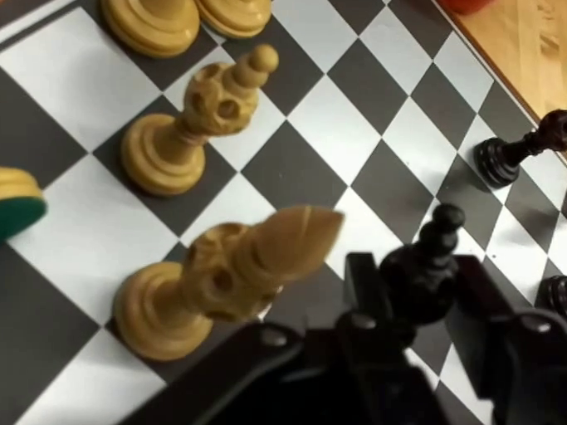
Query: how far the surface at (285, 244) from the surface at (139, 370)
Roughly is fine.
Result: around 75 millimeters
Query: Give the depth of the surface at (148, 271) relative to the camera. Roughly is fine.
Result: around 179 millimeters
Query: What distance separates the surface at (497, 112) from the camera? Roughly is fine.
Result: around 352 millimeters
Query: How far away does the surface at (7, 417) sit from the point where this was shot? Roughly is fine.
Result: around 153 millimeters
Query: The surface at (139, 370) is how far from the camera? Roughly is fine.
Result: around 176 millimeters
